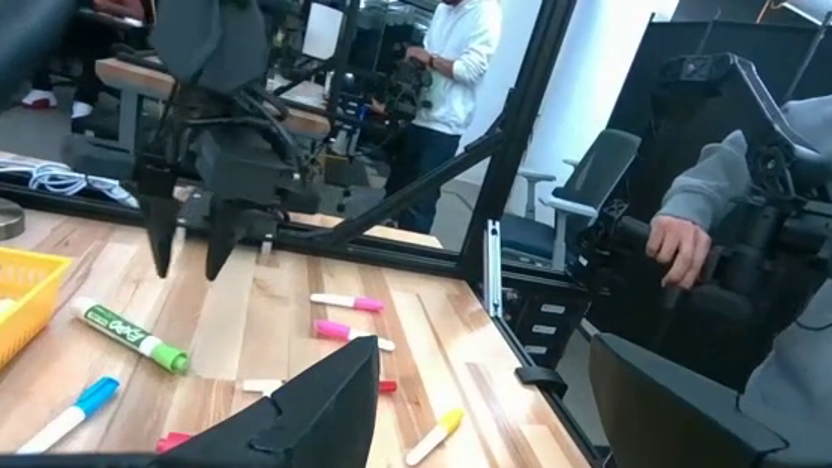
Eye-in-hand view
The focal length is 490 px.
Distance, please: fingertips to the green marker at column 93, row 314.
approx 44.2 centimeters
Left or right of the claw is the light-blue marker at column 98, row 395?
Left, I think.
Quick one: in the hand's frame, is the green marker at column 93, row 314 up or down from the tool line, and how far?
In the end effector's frame, the vertical correction needed to align with the green marker at column 93, row 314 is 12.0 centimeters down.
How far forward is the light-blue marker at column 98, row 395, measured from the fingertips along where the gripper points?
Looks like 19.7 centimeters.
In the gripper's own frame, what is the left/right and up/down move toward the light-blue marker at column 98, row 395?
Move 26.0 centimeters to the left and 14.3 centimeters down.
